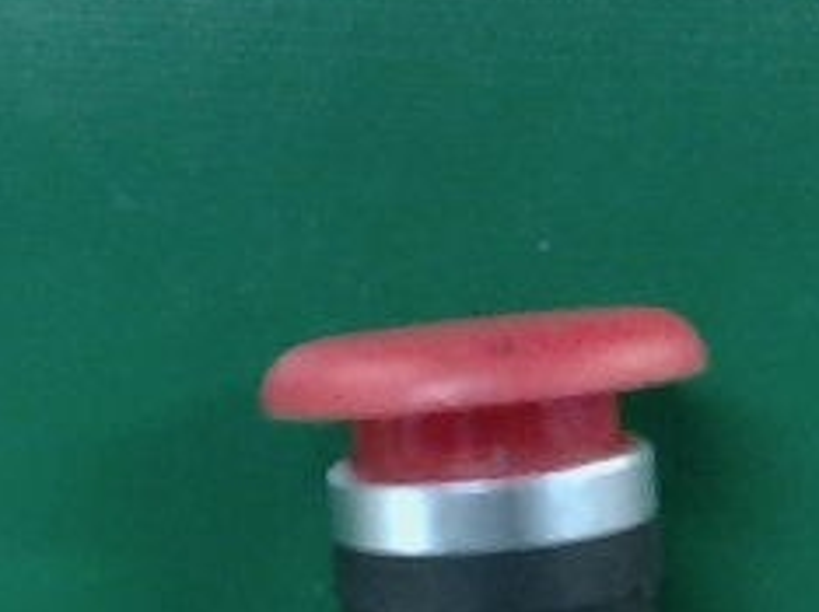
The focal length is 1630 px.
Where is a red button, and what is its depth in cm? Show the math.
Position in the image: (495, 393)
Endpoints: (279, 416), (676, 380)
Size in pixels = sqrt((676 - 279)**2 + (416 - 380)**2) = 399 px
True size ~ 3.6 cm
Distance = focal length * true size / size in pixels = 1630 * 3.6 / 399 = 14.7 cm
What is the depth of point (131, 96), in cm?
16.1
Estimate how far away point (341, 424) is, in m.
0.16
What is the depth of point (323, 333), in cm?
16.2
